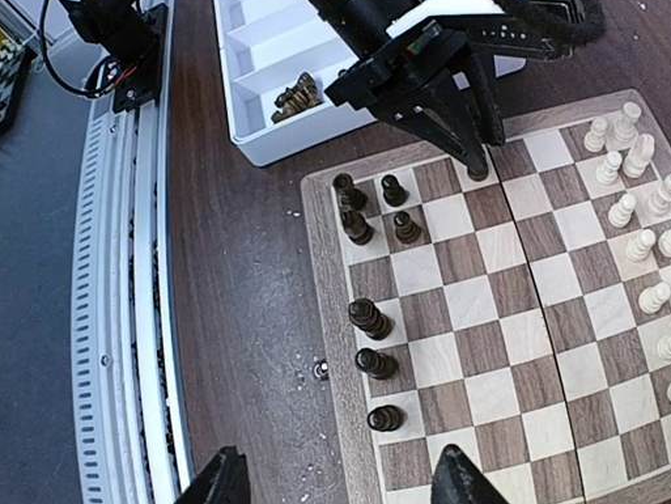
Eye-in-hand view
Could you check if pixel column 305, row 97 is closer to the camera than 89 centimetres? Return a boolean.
True
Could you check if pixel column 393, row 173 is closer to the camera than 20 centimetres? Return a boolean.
False
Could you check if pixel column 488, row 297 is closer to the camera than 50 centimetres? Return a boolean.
True
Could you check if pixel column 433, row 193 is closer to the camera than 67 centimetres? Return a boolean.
True
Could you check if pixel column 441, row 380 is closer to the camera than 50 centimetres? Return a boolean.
True
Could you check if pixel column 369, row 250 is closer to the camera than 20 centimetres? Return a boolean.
False
